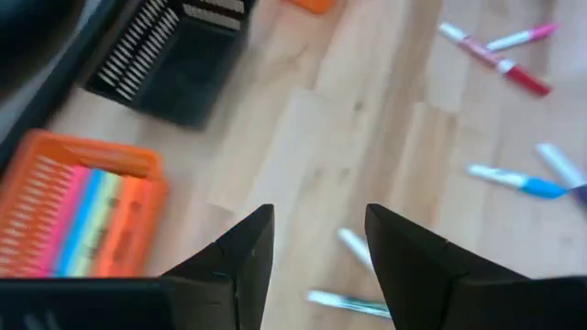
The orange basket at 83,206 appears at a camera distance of 0.261 m.
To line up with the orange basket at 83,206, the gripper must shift left.
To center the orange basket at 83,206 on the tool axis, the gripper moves 0.198 m left and 0.066 m down.
